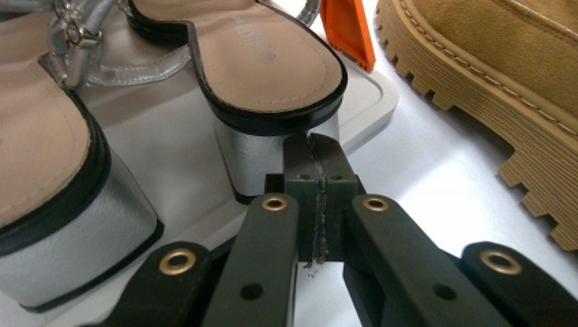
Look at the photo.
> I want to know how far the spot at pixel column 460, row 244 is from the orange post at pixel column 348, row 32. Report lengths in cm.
13.7cm
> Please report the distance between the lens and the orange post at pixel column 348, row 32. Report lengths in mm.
185mm
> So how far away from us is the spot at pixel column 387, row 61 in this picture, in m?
0.210m
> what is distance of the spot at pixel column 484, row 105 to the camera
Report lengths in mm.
154mm
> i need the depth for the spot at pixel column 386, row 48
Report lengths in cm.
21.2cm
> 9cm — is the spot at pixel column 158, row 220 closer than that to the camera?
no
